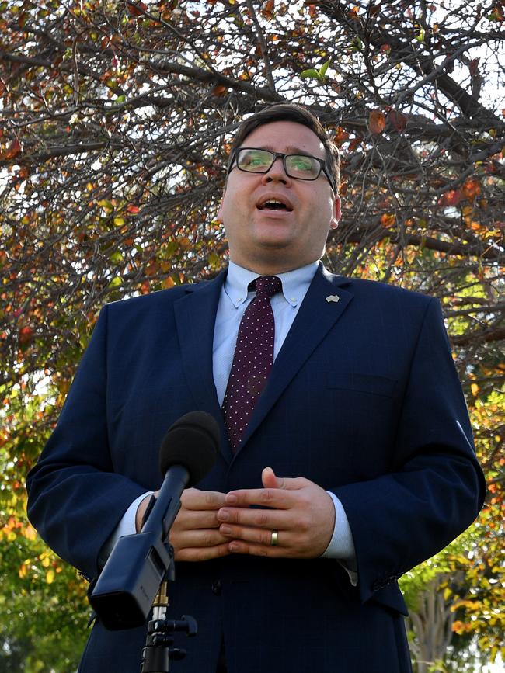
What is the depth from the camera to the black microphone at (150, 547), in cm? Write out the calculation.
Edges: (212, 416), (110, 630)
Physical size across the view ~ 22.9 cm
Size in the image = sqrt((212 - 110)**2 + (630 - 416)**2) = 237 px
Focal length ~ 1770 px
Distance from the camera = focal length * physical size / size in the image = 1770 * 22.9 / 237 = 171.0 cm
